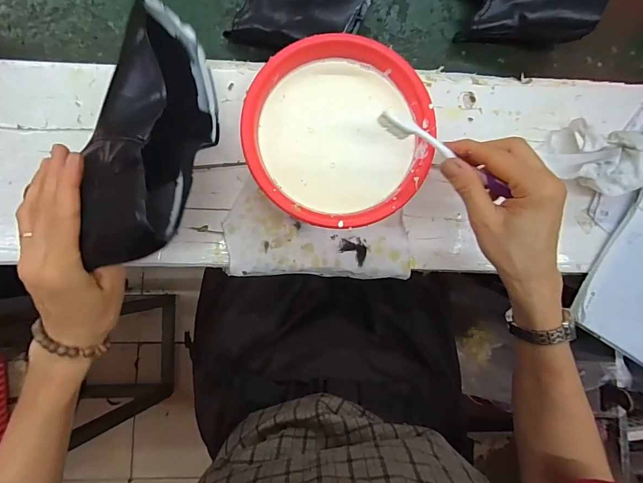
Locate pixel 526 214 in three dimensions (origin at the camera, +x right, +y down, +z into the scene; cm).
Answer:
(16.1, -2.2, 29.0)

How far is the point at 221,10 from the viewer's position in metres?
0.448

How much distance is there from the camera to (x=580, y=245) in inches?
18.26

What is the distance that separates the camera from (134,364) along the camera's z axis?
112.1cm

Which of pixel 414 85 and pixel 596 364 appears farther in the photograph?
pixel 596 364

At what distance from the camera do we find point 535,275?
0.977 ft

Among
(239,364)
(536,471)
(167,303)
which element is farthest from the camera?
(167,303)

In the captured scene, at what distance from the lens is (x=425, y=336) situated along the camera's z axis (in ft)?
1.599

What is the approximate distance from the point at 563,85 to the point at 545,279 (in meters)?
0.302

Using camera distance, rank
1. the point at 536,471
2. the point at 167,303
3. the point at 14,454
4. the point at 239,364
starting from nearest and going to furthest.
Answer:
the point at 14,454 → the point at 536,471 → the point at 239,364 → the point at 167,303

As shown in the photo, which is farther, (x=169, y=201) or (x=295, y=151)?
(x=295, y=151)

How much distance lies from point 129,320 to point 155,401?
24.9 cm

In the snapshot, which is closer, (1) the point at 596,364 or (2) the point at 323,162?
(2) the point at 323,162

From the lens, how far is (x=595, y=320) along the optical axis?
45.9cm

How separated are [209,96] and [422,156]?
23.1 cm

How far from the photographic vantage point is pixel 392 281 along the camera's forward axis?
50.5 cm

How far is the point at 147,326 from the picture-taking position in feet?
3.703

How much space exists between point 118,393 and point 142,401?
0.545 feet

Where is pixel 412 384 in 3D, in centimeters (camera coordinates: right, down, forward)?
(10.0, 15.5, 41.9)

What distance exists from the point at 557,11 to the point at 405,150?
266 millimetres

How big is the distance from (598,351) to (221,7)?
660mm

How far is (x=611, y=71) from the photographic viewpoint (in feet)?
1.612

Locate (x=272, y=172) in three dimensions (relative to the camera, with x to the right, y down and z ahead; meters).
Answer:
(-0.051, -0.073, 0.371)
